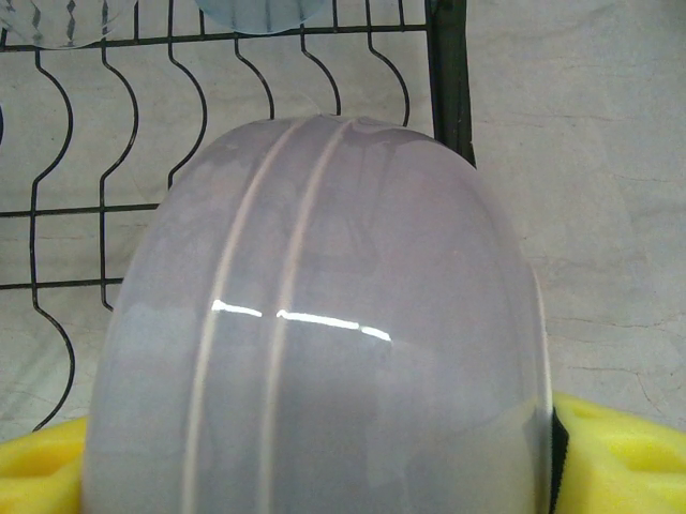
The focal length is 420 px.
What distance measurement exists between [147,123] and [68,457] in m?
0.217

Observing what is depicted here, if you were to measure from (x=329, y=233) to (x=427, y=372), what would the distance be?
0.99 inches

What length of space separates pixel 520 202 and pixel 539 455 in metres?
0.194

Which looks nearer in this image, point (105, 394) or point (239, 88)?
point (105, 394)

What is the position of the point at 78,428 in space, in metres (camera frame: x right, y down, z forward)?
(-0.045, 0.030, 0.072)

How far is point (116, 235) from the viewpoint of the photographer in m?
0.237

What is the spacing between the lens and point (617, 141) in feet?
0.793

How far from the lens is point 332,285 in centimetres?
6.2

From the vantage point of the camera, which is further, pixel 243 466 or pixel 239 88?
pixel 239 88

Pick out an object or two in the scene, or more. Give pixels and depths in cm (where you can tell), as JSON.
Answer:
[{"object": "lavender bowl", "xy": [322, 344], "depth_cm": 5.9}, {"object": "wavy rack wires", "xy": [103, 193]}]

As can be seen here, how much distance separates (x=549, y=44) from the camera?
0.247 m

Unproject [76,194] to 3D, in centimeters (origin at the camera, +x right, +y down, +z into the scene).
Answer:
(-15.0, -3.7, 23.9)

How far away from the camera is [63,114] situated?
0.243 metres

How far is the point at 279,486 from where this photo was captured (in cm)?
5.7

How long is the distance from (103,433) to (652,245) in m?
0.277

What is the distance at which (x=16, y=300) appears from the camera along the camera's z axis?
23.4cm

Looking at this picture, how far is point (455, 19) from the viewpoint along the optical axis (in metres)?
0.182
